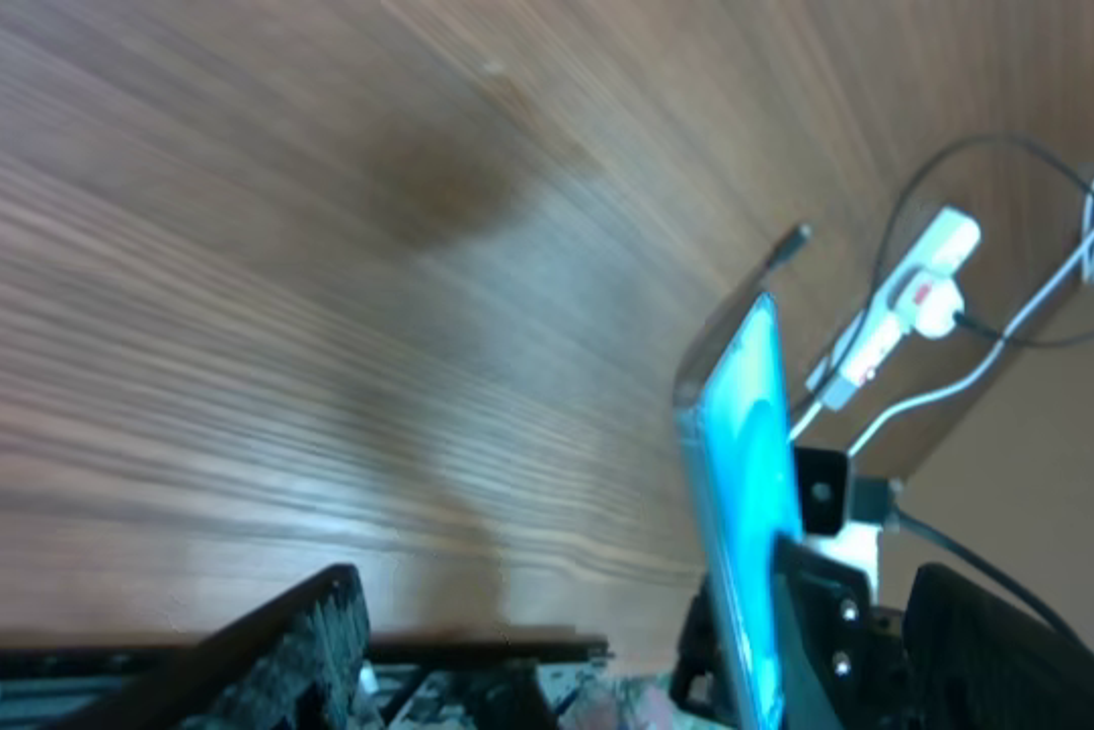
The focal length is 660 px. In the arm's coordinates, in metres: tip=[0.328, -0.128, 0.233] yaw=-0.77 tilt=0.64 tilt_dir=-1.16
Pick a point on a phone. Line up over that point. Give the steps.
Phone: pixel (732, 402)
Where the gripper would land: (284, 114)
Error right in the picture ≈ 0.065 m
Error up in the picture ≈ -0.032 m
Picture right, in the arm's axes = (cos(yaw), sin(yaw)) = (cos(-0.77), sin(-0.77)) = (0.718, -0.696)
Picture up, in the arm's axes = (-sin(yaw), cos(yaw)) = (0.696, 0.718)
Move = error right × picture right + error up × picture up = 0.065 × (0.718, -0.696) + (-0.032) × (0.696, 0.718) = (0.024, -0.068) m
Goal = tip + move = (0.328, -0.128) + (0.024, -0.068) = (0.352, -0.196) m
Distance to move = √(0.024² + (-0.068)²) = 0.072 m
Lined up before the move (within 0.02 m)? 0.072 ≥ 0.02, so no
